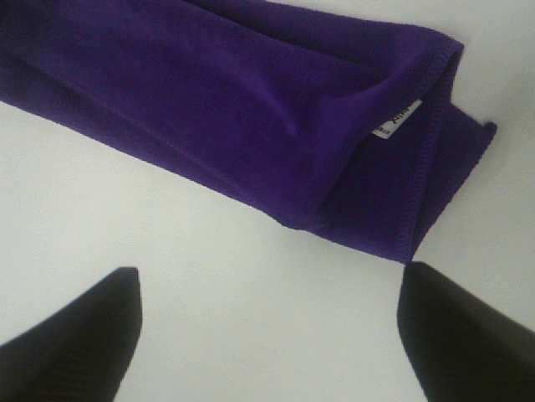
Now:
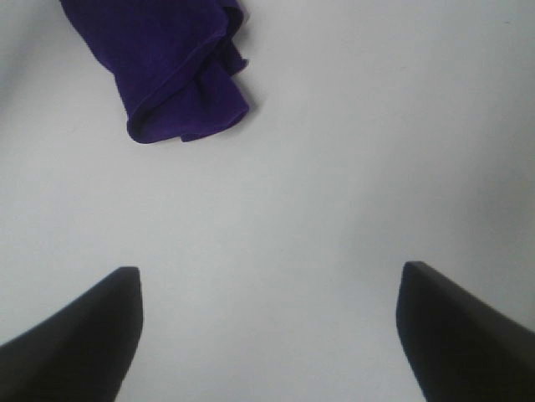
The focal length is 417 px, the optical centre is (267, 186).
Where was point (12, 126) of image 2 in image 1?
out of view
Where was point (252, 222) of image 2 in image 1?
[203, 278]
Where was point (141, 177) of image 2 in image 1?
[41, 206]
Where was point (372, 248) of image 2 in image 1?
[376, 325]
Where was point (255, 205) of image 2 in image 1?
[206, 254]
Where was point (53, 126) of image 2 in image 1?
out of view
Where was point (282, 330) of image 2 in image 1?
out of view
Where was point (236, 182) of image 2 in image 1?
[178, 221]
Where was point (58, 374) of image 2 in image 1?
on the gripper
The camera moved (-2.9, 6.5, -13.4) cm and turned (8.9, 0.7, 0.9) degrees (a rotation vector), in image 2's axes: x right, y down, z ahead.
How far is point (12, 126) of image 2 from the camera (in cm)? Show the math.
Same point in image 1: out of view, so can't triangulate
Estimated depth ~ 41.6 cm
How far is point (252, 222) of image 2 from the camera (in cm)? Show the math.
Same point in image 1: (203, 278)
Lens distortion: small
With the camera's turn undone = (203, 278) rotated by (-8.9, -0.7, -0.9) degrees = (197, 350)
Shift in y = 350 - 222 = 128 px
Pixels from centre = 350 - 186 = 164 px
Depth = (focal length * move down - pixels from centre * move ahead) / shift = (417 * 6.5 - 164 * (-13.4)) / 128 = (2710.5 - (-2197.6)) / 128 = 4908.1 / 128 = 38.3 cm
